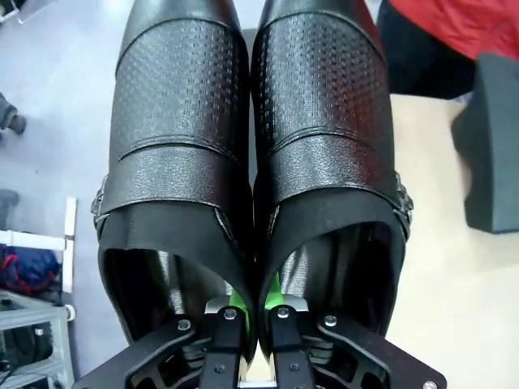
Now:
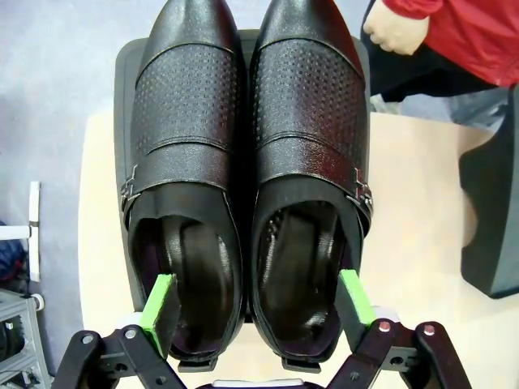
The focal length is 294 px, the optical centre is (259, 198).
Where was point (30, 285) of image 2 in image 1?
[62, 296]
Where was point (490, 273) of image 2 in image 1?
[489, 212]
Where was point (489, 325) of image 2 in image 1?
[502, 276]
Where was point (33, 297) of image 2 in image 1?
[65, 307]
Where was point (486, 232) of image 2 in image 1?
[480, 179]
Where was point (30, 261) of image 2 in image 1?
[63, 273]
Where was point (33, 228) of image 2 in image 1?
[68, 241]
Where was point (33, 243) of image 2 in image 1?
[68, 256]
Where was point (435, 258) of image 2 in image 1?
[439, 208]
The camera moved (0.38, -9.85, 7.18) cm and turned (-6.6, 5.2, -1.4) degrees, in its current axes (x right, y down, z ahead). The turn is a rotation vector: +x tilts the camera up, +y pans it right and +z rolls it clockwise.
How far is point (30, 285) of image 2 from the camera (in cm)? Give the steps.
Same point in image 1: (62, 296)
Lens distortion: too large to triangulate
Depth ~ 118.3 cm
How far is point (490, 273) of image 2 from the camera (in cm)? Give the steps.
Same point in image 1: (489, 212)
Lens distortion: too large to triangulate
Depth ~ 26.2 cm
